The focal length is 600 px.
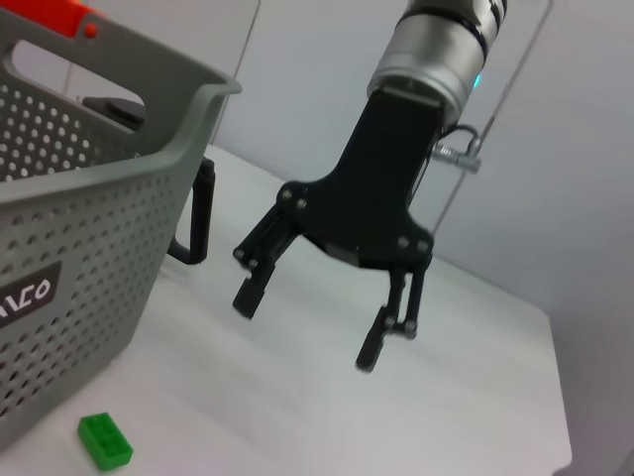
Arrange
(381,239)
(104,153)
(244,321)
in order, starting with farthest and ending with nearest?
(244,321) → (104,153) → (381,239)

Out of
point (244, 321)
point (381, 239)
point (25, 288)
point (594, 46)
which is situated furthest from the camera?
point (594, 46)

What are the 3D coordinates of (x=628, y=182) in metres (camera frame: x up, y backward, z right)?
(0.078, -0.805, 0.420)

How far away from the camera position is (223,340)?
469 mm

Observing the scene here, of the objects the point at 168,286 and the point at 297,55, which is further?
the point at 297,55

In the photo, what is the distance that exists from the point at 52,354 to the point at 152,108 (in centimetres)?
17.9

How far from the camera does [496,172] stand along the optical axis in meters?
0.86

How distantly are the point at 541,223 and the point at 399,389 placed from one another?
0.45 metres

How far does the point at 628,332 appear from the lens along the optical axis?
2.772 feet

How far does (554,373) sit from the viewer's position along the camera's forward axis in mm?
682

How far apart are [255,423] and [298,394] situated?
57 mm

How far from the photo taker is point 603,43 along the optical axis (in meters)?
0.78

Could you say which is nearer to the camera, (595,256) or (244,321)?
(244,321)

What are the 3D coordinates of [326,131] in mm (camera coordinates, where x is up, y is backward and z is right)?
(170, -925, 25)

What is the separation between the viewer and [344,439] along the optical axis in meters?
0.42

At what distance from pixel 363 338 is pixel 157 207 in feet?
0.96

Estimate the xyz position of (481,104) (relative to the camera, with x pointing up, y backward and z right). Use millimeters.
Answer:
(191, -844, 239)

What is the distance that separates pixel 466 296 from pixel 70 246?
62.1 centimetres

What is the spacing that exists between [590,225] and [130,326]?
2.204ft

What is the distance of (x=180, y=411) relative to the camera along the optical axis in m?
0.38

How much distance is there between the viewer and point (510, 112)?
0.83 metres

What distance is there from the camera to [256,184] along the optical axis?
2.859 feet

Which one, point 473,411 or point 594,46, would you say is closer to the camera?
point 473,411
